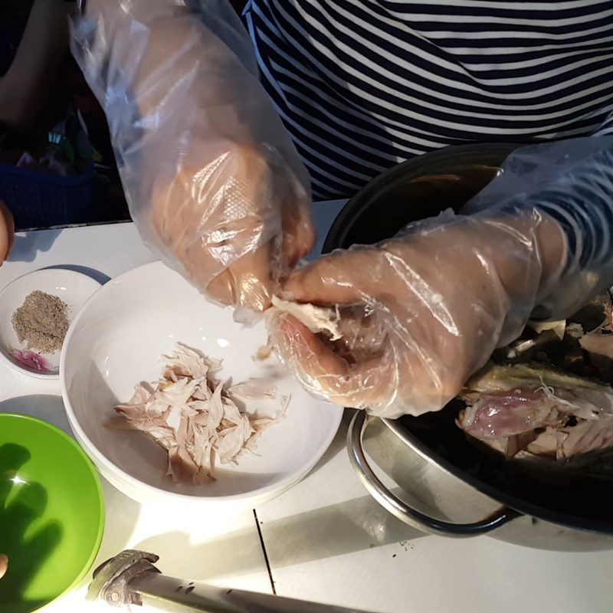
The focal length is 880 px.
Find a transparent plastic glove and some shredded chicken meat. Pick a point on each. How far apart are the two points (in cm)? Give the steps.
Transparent plastic glove: pixel (417, 309), depth ~ 48.5 cm
Shredded chicken meat: pixel (200, 415), depth ~ 60.0 cm
Difference across the image ~ 15.1 cm
Depth difference = 60.0 - 48.5 = 11.5 cm
Distance = sqrt(difference across the image**2 + depth difference**2) = sqrt(15.1**2 + 11.5**2) = 19.0 cm
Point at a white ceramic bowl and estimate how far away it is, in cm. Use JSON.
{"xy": [134, 358], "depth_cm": 62.1}
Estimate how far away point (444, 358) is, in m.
0.48
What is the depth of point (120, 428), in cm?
58.3
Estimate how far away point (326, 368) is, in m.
0.49
